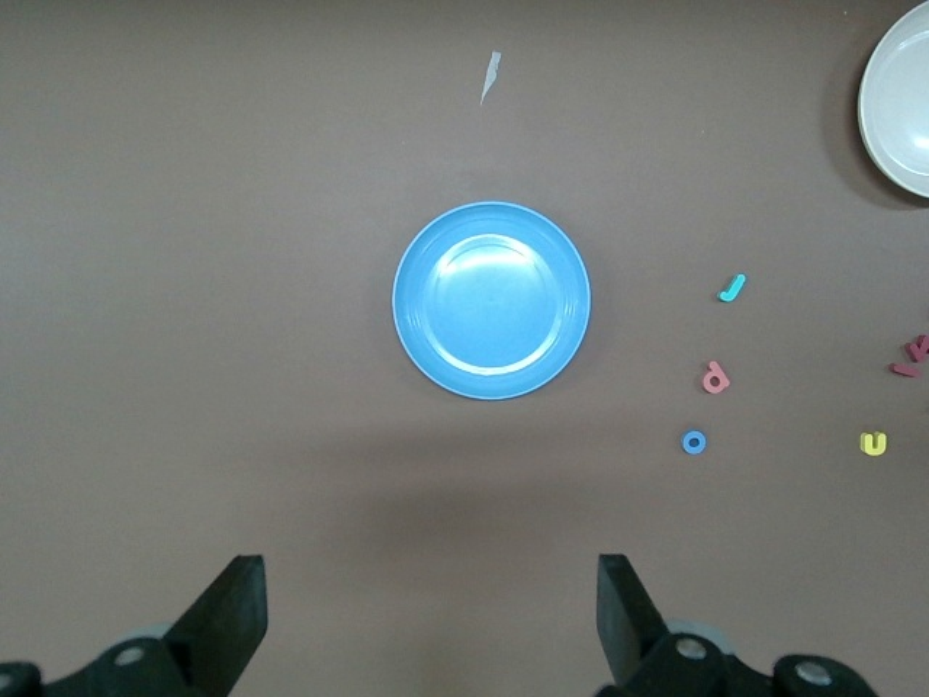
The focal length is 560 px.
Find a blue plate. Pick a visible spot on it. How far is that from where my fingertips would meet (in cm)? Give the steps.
Where the fingertips would meet: at (433, 567), depth ~ 16.4 cm
Blue plate: at (491, 286), depth ~ 58.2 cm
Forward = object depth - fingertip depth = 58.2 - 16.4 = 41.8 cm
Right of the fingertips ~ 3.3 cm
Down from the fingertips ~ -13.2 cm
Straight-line distance = sqrt(forward**2 + right**2 + down**2) = sqrt(41.8**2 + 3.3**2 + (-13.2)**2) = 44.0 cm
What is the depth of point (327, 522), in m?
0.610
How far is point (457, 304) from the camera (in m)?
0.583
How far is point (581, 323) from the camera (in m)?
0.567
